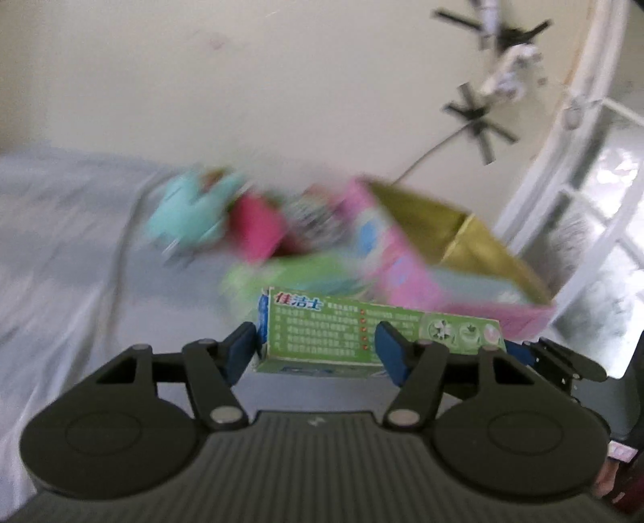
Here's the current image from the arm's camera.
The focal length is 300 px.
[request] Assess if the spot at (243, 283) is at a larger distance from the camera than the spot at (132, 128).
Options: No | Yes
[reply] No
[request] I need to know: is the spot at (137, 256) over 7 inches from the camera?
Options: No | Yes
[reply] Yes
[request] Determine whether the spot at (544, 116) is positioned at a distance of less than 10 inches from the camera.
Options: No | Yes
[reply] No
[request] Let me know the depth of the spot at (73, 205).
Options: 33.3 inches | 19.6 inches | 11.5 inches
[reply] 11.5 inches
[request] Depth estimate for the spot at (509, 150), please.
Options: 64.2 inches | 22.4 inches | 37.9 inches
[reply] 22.4 inches
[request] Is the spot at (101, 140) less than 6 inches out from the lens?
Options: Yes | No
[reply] No
